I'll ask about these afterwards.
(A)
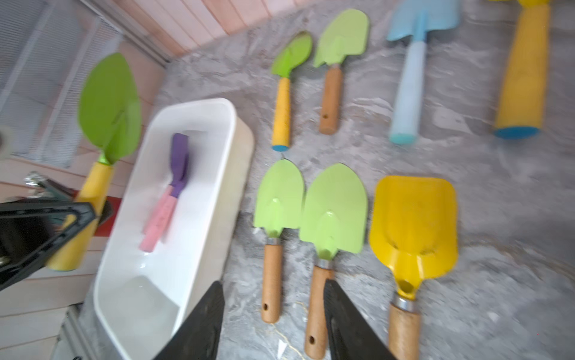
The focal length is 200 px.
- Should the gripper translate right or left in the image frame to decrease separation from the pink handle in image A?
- Left
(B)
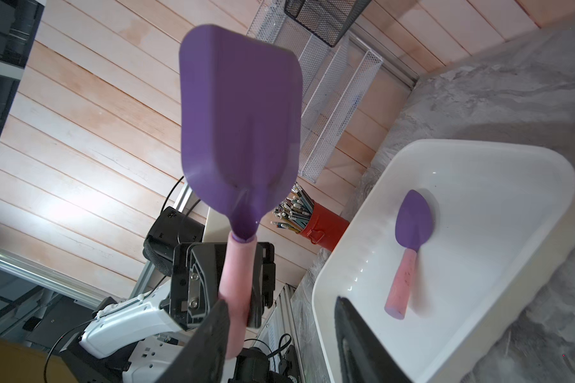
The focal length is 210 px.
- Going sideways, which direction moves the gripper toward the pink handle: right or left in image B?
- Right
